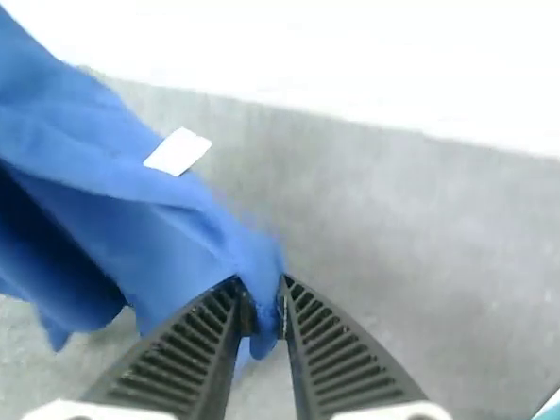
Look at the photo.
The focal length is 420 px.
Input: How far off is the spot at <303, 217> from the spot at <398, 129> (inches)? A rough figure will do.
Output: Best guess: 7 in.
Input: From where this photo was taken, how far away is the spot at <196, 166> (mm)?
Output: Looks like 477 mm.
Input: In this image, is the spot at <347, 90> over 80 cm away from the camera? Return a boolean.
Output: False
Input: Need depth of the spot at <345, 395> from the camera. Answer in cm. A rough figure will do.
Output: The camera is 8 cm from the spot at <345, 395>.
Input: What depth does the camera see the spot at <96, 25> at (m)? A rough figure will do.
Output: It's about 0.51 m away.
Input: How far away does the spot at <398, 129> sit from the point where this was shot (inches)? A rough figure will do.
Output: Roughly 20 in from the viewpoint.
